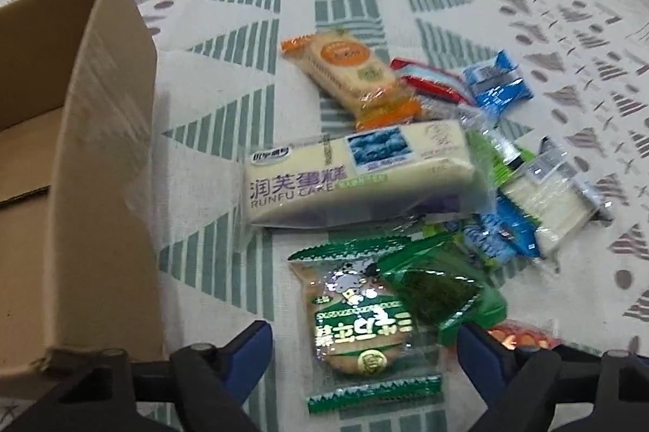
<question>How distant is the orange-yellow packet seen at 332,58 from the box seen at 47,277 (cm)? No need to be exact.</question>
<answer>21 cm.</answer>
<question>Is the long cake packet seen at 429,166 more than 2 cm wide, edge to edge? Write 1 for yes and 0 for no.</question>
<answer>1</answer>
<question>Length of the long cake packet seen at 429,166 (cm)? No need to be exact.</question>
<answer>13 cm.</answer>
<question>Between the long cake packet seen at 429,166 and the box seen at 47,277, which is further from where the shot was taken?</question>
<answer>The long cake packet.</answer>
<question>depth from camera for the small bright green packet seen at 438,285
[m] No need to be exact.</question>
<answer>0.18 m.</answer>
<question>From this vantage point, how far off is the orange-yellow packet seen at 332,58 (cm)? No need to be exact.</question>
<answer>25 cm.</answer>
